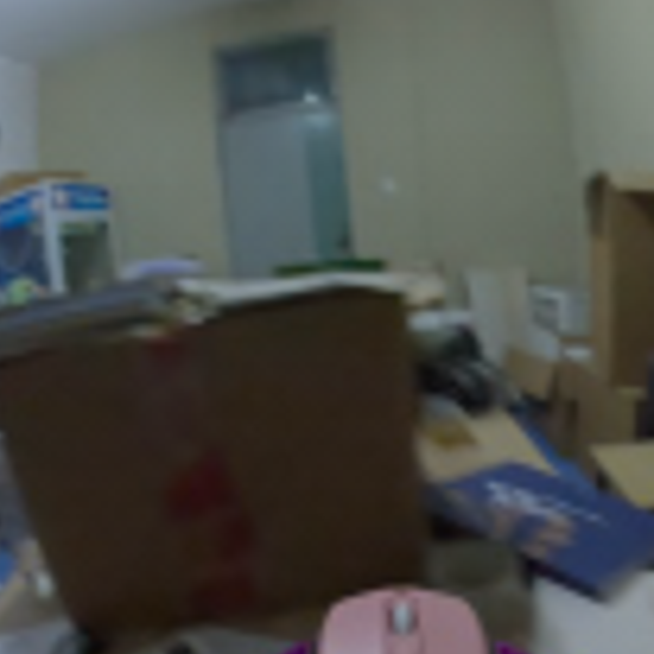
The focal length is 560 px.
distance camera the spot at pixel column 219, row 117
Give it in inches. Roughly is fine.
approx. 150 inches
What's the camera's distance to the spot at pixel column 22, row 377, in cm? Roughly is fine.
approx. 48 centimeters
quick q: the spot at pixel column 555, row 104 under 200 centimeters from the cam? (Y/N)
N
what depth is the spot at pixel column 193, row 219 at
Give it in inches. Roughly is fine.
approx. 155 inches
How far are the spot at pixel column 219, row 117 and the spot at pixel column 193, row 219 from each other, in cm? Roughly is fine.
approx. 77 centimeters
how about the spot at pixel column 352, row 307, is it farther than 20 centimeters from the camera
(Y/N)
Y
